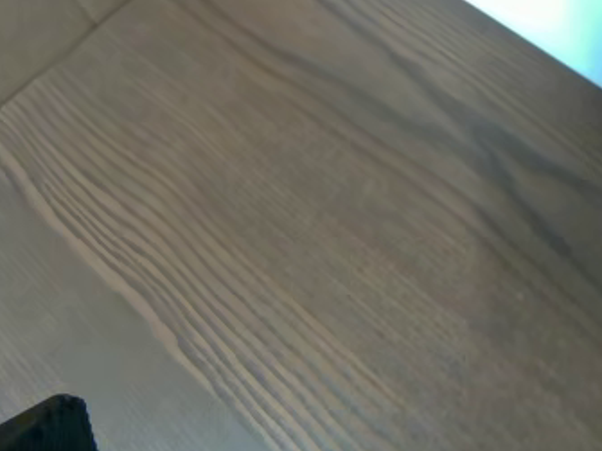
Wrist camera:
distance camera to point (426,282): 39.7 cm
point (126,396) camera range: 40.1 cm
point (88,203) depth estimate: 45.6 cm
